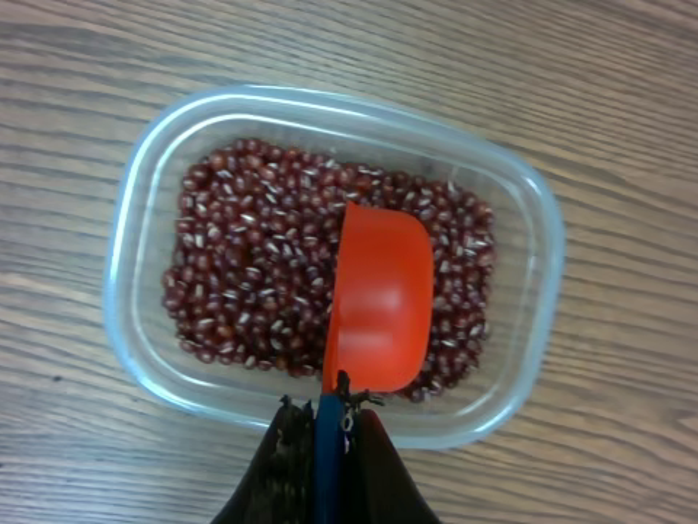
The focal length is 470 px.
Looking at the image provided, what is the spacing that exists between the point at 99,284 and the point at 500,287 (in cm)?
18.4

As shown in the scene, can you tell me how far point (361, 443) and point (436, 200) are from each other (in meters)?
0.136

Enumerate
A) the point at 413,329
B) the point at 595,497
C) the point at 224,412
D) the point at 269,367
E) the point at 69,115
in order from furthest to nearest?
the point at 595,497, the point at 69,115, the point at 269,367, the point at 224,412, the point at 413,329

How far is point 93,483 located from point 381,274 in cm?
19.8

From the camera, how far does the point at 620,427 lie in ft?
0.873

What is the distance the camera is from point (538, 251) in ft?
0.579

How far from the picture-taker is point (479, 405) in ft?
0.592

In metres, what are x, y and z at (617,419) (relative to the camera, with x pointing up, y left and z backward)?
(-0.088, -0.150, -0.265)

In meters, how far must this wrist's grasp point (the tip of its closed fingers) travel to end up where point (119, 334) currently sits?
0.097

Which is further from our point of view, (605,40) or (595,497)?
(595,497)

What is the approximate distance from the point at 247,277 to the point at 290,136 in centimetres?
5.7

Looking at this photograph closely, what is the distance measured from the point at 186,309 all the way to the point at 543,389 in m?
0.191

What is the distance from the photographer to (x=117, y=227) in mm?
152

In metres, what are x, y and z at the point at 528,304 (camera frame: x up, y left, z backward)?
(-0.016, -0.068, -0.179)

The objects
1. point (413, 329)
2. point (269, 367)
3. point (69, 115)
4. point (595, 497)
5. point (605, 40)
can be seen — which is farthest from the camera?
point (595, 497)

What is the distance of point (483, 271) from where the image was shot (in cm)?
19.7

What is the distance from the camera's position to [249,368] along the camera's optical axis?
186 mm

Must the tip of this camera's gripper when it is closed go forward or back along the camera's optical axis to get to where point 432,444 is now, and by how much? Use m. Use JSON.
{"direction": "forward", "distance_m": 0.078}

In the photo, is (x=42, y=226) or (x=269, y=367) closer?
(x=269, y=367)

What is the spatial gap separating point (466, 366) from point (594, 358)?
111 mm

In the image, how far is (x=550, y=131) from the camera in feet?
0.804

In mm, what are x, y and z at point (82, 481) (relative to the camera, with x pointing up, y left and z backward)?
(-109, 132, -231)

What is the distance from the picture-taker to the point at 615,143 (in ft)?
0.821

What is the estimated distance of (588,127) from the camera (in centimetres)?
24.8

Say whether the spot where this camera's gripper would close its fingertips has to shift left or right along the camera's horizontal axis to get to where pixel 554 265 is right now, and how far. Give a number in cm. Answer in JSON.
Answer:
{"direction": "right", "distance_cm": 7.6}

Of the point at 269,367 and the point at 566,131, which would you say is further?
the point at 566,131

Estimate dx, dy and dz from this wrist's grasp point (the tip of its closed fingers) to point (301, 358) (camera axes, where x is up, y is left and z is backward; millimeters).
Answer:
(-4, 17, -93)
